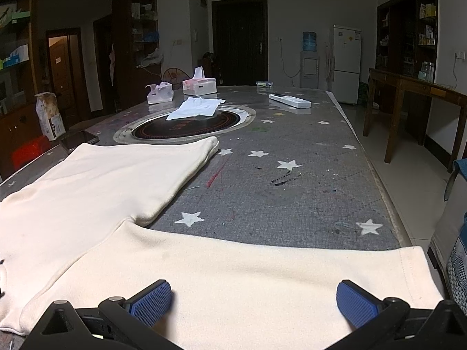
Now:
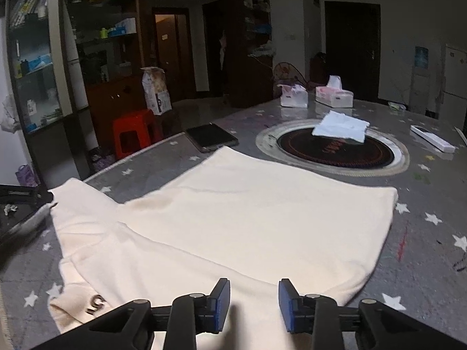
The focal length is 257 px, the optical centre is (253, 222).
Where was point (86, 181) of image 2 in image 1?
out of view
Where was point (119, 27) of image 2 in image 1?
[13, 56]
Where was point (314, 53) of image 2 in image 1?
[201, 54]
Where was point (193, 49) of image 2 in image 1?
[85, 69]
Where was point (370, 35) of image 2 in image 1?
[256, 28]
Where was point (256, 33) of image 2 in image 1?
[143, 43]
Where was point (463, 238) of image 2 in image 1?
[292, 161]
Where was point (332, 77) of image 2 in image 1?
[196, 69]
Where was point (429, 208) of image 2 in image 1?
[256, 147]
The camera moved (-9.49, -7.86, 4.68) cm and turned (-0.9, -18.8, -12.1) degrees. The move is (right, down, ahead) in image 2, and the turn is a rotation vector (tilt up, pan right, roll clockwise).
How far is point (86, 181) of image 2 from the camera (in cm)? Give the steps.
Same point in image 1: out of view, so can't triangulate
Depth ≈ 40.8 cm
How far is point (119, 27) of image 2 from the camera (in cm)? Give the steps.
Same point in image 1: (13, 56)
Lens distortion: too large to triangulate
Depth ≈ 159.0 cm
